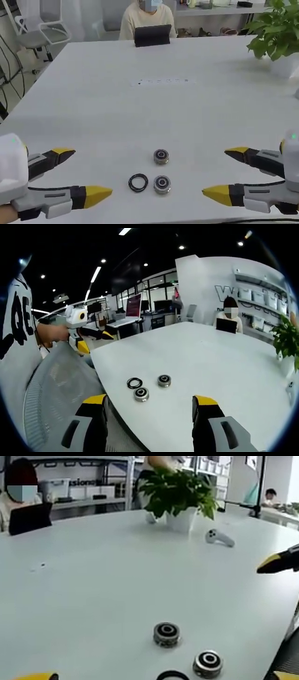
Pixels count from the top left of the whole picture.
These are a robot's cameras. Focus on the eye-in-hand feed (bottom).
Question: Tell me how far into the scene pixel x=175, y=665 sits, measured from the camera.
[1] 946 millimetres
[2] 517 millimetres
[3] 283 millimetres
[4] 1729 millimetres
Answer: 3

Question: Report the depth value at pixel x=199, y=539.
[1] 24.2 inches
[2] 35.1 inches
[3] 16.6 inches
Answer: 2

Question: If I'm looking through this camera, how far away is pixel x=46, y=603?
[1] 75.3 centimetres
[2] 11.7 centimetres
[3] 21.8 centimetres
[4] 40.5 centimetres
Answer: 4

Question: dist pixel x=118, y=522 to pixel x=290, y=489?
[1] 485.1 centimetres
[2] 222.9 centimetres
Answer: 1

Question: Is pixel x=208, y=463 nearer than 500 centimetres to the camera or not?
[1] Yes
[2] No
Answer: 1

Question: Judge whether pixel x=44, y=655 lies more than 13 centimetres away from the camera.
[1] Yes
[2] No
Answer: 1

